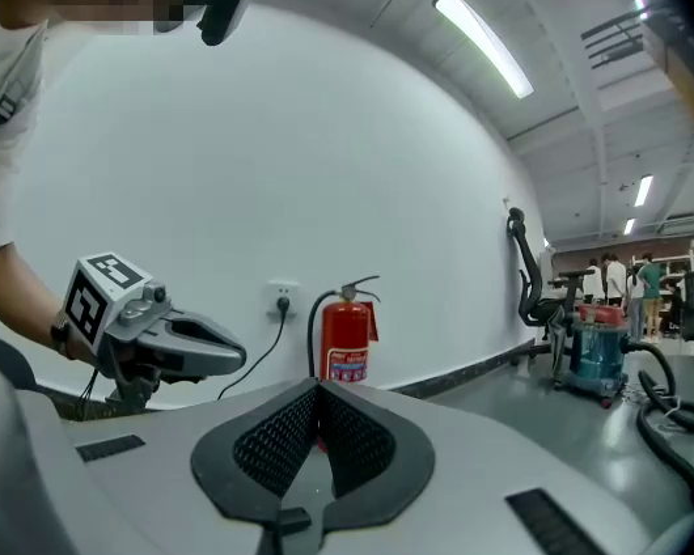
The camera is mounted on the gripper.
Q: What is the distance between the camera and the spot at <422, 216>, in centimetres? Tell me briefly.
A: Along the camera's viewing axis, the spot at <422, 216> is 84.8 cm out.
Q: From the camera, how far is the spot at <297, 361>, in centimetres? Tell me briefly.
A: From the viewpoint of this photo, the spot at <297, 361> is 53.2 cm away.
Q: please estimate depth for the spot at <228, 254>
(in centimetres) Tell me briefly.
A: The spot at <228, 254> has a depth from the camera of 46.2 cm.
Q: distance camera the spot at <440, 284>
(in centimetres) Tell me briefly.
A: The estimated depth of the spot at <440, 284> from the camera is 87.2 cm.
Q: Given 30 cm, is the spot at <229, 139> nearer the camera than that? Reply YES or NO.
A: NO
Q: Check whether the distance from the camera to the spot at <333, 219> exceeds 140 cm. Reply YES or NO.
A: NO
